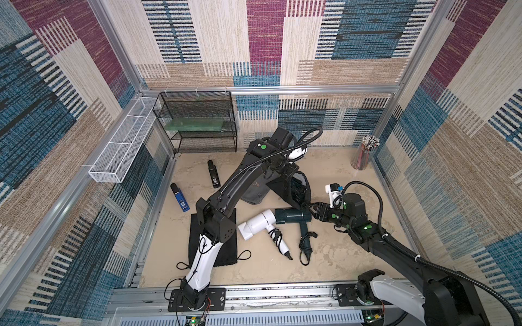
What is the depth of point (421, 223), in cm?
87.8
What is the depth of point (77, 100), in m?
0.636
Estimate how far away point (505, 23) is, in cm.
55.6
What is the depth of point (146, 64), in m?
0.868
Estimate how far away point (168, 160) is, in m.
1.246
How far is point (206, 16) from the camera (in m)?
0.736
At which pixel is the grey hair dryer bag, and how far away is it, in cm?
(254, 193), 102.8 cm
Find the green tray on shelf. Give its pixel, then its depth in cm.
(180, 124), 100.6 cm
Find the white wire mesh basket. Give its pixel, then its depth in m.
(112, 163), 0.720 m
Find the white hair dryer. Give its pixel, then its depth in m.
(256, 222), 0.889 m
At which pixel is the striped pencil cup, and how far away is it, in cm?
(360, 160), 108.0 cm
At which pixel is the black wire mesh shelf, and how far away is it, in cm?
(193, 121), 108.9 cm
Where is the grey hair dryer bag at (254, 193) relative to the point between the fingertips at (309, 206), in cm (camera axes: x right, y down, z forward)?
-23.3, -2.9, 18.4
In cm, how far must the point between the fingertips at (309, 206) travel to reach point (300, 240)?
15.0
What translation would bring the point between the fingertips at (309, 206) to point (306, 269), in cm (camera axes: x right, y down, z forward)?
-1.7, 24.6, -3.0
